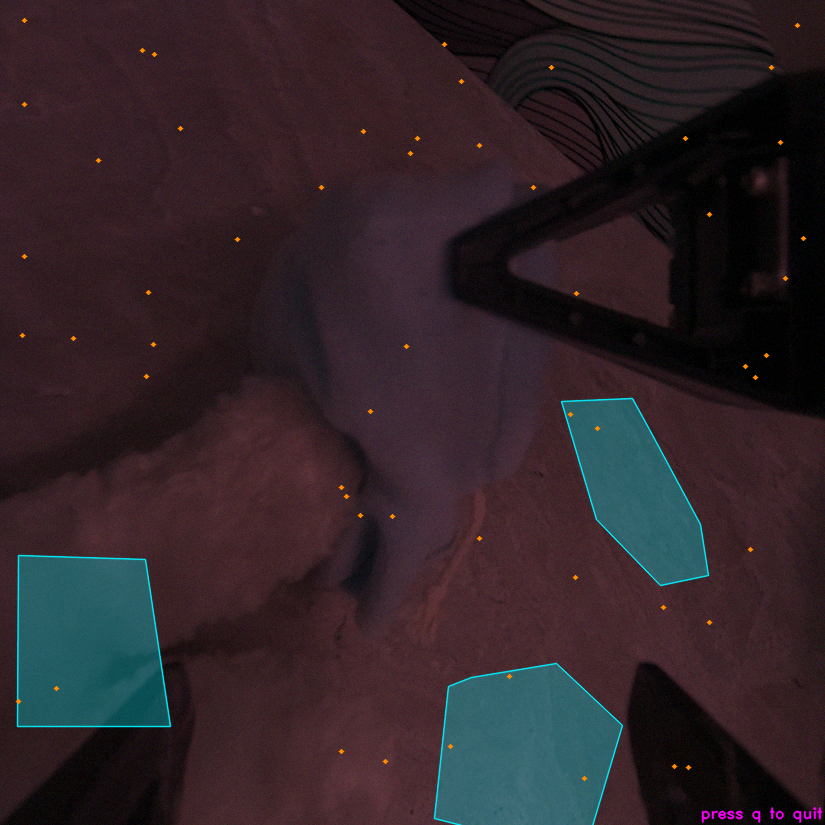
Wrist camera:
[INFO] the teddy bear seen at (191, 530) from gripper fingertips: 10.6 cm
